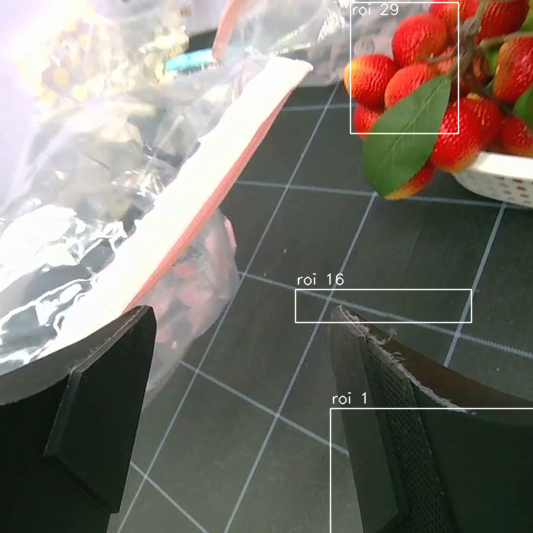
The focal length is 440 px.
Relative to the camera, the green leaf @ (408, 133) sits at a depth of 0.254 m.
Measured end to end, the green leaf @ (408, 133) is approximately 0.071 m.
